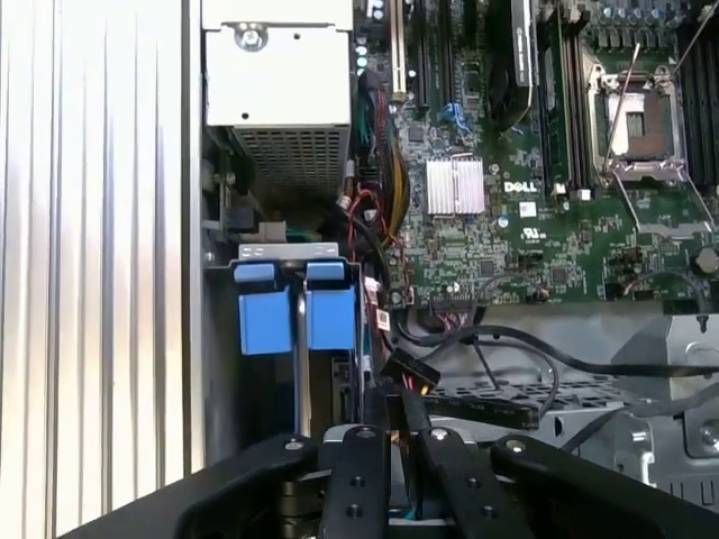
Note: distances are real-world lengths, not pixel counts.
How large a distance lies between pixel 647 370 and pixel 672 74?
9.95 inches

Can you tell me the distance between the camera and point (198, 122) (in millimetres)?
186

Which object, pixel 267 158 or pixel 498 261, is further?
pixel 498 261

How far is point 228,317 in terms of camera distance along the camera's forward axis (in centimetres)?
22.8

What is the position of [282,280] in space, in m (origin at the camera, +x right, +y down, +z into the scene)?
(-0.036, 0.002, 0.202)

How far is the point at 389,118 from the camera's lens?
0.895 feet

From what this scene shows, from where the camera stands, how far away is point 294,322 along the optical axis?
0.666 feet

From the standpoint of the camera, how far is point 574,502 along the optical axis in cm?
8.9

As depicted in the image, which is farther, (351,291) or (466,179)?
(466,179)

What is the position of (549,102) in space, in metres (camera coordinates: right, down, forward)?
(0.145, -0.132, 0.337)

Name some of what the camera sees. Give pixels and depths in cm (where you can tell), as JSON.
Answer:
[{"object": "power-supply box", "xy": [282, 79], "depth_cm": 19.3}, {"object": "loose black cables", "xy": [528, 339]}, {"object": "open processor socket", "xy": [635, 125], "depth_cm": 35.6}, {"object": "motherboard", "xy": [528, 225], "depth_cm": 34.6}, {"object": "disk", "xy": [287, 320], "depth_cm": 19.6}]

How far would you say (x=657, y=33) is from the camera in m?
0.363

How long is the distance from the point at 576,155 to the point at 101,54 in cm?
38.3

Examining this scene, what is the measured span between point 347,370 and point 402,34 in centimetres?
26.5

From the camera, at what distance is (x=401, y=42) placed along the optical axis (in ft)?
1.092

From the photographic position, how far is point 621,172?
346 millimetres

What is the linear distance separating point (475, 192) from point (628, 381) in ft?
0.547

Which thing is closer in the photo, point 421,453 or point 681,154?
point 421,453
